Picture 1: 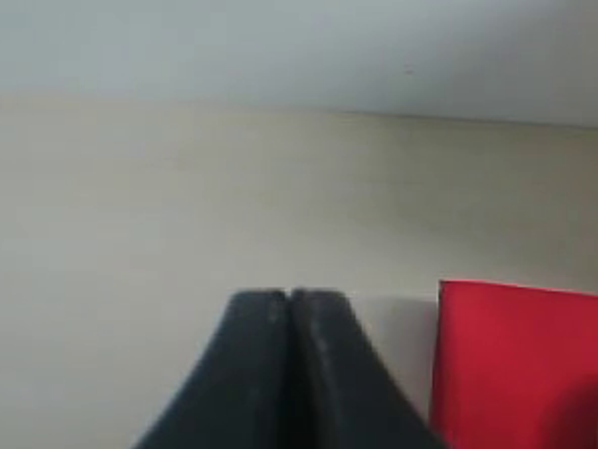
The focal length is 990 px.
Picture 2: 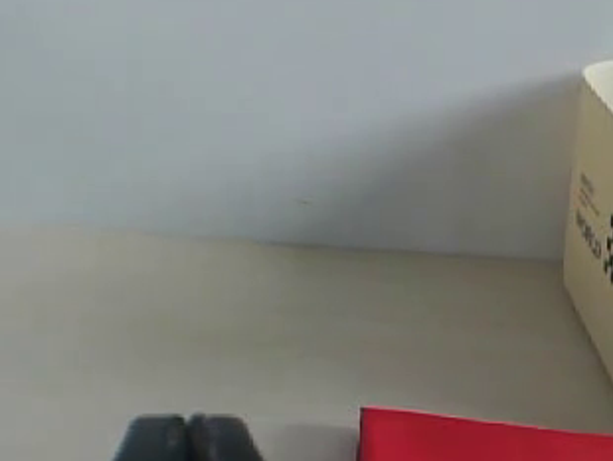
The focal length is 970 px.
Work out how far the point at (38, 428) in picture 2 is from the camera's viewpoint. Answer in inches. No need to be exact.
approximately 19 inches
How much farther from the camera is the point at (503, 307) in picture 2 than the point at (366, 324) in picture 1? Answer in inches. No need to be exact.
5 inches
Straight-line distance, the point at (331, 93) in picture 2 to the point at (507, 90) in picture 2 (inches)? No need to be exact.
approximately 5 inches
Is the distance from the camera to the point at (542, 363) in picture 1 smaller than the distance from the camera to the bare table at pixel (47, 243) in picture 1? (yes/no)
yes
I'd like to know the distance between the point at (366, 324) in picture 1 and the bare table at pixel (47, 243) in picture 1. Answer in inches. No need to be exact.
approximately 7 inches
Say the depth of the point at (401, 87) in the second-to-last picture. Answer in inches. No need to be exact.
approximately 28 inches
